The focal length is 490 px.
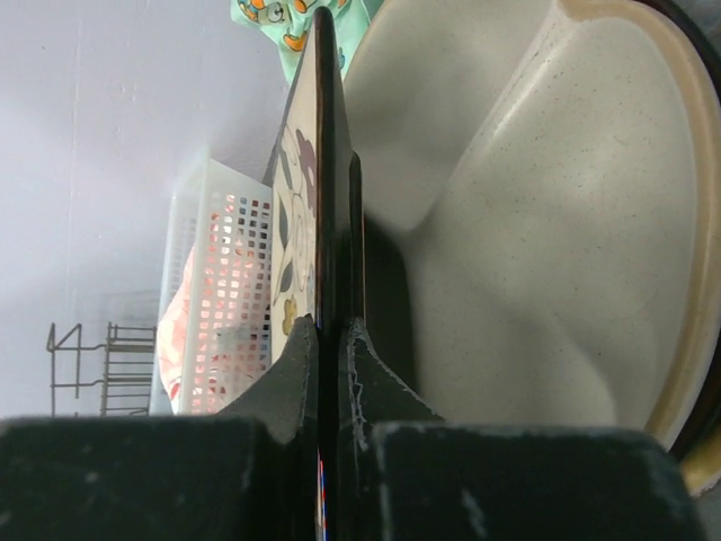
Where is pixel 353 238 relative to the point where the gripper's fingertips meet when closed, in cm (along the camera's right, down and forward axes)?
(0.6, -2.8, 1.3)

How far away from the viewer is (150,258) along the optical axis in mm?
740

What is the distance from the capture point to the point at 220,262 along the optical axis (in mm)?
465

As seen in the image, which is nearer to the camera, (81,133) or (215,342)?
(215,342)

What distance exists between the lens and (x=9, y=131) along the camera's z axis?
21.83 inches

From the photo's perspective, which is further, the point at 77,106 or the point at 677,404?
the point at 77,106

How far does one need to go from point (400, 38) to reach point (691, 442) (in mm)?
170

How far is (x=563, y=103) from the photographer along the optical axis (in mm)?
138

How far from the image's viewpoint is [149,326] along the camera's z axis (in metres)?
0.802

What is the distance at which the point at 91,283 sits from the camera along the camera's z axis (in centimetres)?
74.0

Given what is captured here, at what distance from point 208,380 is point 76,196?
0.359 metres

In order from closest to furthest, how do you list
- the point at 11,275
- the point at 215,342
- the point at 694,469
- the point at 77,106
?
the point at 694,469
the point at 215,342
the point at 77,106
the point at 11,275

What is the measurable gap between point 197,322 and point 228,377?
0.217 feet

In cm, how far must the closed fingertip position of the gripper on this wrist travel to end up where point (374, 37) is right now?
13.3

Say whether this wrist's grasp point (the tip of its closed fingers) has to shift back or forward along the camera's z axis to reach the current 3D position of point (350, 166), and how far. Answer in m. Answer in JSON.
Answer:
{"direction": "forward", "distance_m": 0.020}

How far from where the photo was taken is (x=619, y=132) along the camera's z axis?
12.1 centimetres

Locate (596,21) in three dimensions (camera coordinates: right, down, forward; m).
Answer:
(0.056, -0.059, 0.117)

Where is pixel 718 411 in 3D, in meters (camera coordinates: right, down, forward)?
(0.081, 0.032, 0.113)

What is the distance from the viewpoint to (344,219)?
0.497ft

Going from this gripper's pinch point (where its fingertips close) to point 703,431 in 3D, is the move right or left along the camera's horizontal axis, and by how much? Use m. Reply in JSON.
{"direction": "right", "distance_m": 0.087}

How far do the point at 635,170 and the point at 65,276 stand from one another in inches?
31.13

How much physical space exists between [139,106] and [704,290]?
0.623 m

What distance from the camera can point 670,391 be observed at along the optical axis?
10.2cm

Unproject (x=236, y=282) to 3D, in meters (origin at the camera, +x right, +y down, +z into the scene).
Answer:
(-0.124, 0.012, 0.480)

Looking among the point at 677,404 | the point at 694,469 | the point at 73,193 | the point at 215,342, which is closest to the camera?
the point at 677,404

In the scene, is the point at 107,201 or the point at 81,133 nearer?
the point at 81,133

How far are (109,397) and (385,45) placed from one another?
0.878 meters
